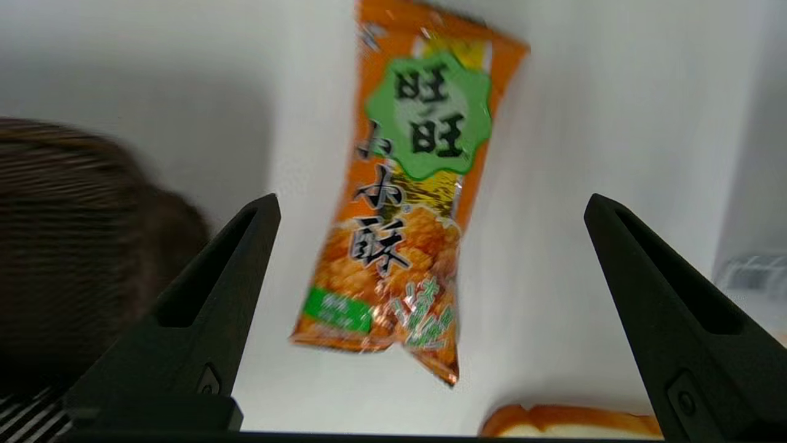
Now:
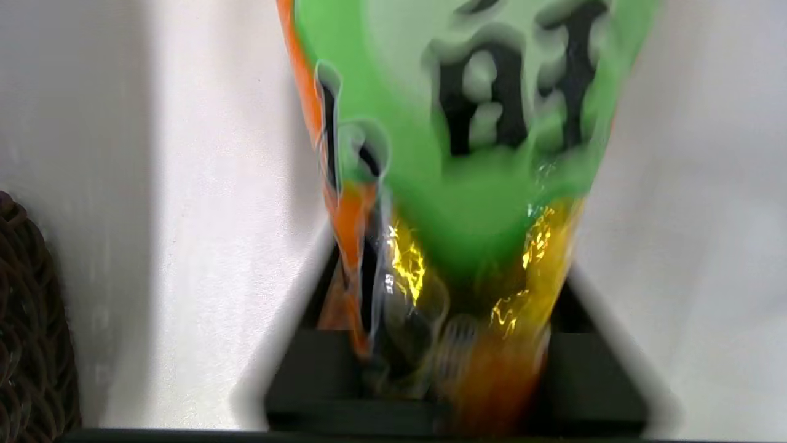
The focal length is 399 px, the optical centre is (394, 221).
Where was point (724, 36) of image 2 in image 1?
[601, 119]
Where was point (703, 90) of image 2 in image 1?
[596, 151]
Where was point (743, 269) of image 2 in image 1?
hidden
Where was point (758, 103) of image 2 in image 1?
[634, 157]
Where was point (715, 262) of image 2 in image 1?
hidden
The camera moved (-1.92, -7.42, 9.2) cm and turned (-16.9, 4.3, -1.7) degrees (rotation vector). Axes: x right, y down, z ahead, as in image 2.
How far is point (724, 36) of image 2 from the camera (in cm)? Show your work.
In image 1: (601, 119)
Lens distortion: small
Corrected for the turn = (601, 119) rotated by (16.9, -4.3, 1.7) degrees = (592, -7)
Shift in x = 592 - 724 = -132 px
Pixels from centre = 592 - 394 = 198 px
Depth = (focal length × move right - pixels from centre × move ahead) / shift = (399 × (-1.92) - 198 × 9.2) / (-132) = (-766.08 - 1821.6) / (-132) = -2587.68 / (-132) = 19.6 cm
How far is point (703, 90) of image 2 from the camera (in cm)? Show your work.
In image 1: (596, 151)
Lens distortion: small
Corrected for the turn = (596, 151) rotated by (16.9, -4.3, 1.7) degrees = (581, 31)
Shift in x = 581 - 703 = -122 px
Pixels from centre = 581 - 394 = 187 px
Depth = (focal length × move right - pixels from centre × move ahead) / shift = (399 × (-1.92) - 187 × 9.2) / (-122) = (-766.08 - 1720.4) / (-122) = -2486.48 / (-122) = 20.4 cm
